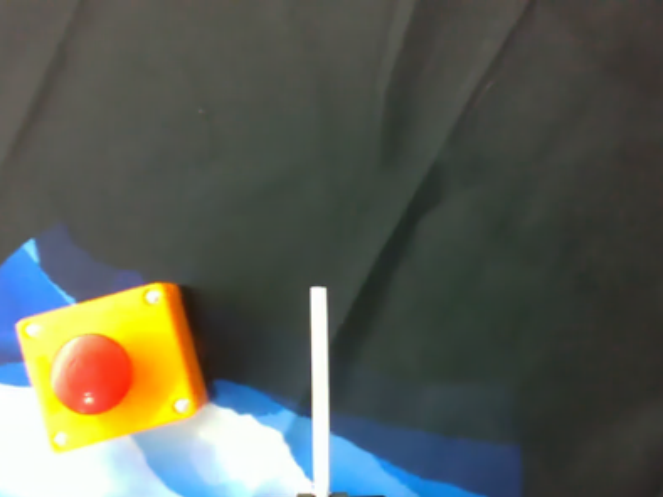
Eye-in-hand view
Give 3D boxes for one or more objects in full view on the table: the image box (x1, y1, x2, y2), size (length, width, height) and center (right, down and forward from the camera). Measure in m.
1. yellow box red button: [17, 283, 207, 452]; [0.083, 0.070, 0.085]; [-0.112, 0.062, 0.406] m

